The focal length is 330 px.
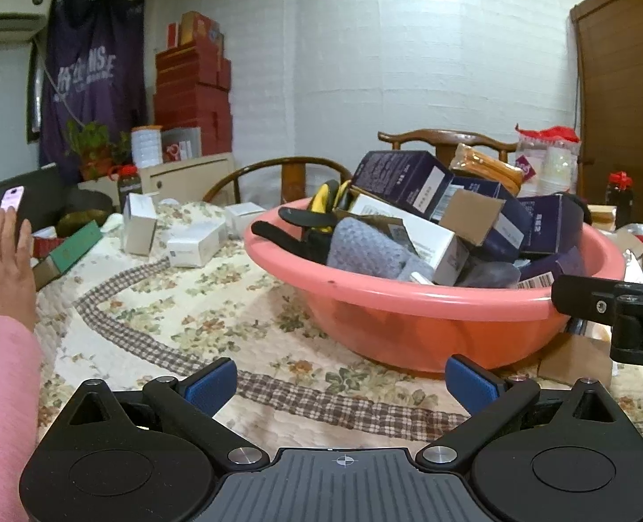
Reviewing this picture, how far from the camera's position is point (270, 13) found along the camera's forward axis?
1.307 meters

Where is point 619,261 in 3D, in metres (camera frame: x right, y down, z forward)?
(0.225, -0.004, 0.176)

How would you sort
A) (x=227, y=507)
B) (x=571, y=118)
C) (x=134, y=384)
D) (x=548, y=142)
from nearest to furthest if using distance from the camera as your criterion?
(x=227, y=507) < (x=134, y=384) < (x=548, y=142) < (x=571, y=118)

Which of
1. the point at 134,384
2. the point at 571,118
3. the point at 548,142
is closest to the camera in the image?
the point at 134,384

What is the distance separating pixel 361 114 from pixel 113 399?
1.497 meters

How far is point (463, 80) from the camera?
1195mm

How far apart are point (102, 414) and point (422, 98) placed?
4.921 ft

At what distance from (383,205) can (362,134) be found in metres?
1.232

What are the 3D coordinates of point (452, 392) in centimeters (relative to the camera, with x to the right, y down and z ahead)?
(5.3, 5.3, 12.0)

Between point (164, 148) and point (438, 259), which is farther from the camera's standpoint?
point (164, 148)

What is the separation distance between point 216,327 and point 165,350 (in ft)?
0.192

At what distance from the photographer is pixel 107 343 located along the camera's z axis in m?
0.286

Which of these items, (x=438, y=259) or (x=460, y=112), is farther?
(x=460, y=112)

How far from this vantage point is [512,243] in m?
0.253

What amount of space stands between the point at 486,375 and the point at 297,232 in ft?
0.729

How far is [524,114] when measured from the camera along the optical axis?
1.192 m

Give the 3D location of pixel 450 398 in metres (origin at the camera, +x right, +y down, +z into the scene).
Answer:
(0.091, 0.097, 0.208)

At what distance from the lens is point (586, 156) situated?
3.735 feet

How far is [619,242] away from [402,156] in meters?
0.378

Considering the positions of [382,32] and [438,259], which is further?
[382,32]

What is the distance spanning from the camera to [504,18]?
1.034 meters

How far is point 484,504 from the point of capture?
4.1cm

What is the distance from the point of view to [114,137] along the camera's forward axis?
43.96 inches
